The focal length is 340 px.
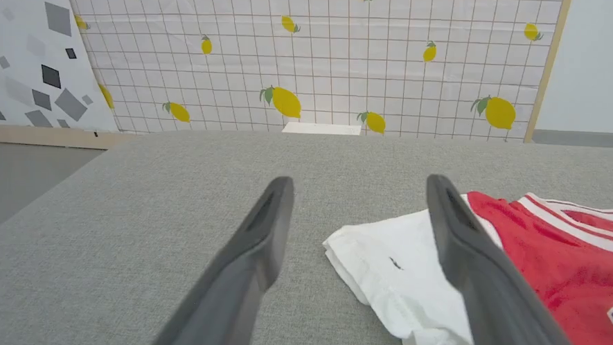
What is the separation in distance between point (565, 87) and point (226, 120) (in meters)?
1.055

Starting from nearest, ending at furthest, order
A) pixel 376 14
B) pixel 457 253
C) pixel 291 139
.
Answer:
1. pixel 457 253
2. pixel 291 139
3. pixel 376 14

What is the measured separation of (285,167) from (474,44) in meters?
0.669

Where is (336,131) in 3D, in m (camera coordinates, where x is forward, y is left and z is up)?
(0.952, -0.086, 0.118)

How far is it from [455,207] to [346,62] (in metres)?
0.845

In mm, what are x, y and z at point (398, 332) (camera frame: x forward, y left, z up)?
(191, -53, -92)

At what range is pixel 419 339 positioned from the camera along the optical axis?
18.3 cm

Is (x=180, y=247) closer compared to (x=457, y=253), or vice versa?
(x=457, y=253)

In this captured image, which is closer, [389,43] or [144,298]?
[144,298]

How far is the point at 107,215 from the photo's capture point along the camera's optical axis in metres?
0.336

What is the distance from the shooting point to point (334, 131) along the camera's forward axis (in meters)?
0.951

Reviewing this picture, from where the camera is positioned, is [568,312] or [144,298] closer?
[568,312]

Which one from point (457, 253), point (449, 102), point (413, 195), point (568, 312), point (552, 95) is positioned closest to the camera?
point (457, 253)

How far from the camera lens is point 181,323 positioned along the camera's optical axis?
2.55 inches

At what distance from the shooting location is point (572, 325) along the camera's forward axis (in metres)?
0.180

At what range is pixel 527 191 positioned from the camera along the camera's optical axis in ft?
0.993

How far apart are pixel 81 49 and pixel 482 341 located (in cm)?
124.7

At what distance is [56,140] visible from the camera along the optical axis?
1275mm

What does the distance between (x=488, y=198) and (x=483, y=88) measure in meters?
0.673

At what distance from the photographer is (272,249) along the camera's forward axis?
0.086m

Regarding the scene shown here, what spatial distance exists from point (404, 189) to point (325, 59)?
2.125 ft

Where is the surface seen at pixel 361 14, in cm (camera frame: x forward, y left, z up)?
(80.2, -13.6, 38.9)

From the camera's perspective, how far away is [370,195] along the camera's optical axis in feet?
1.037
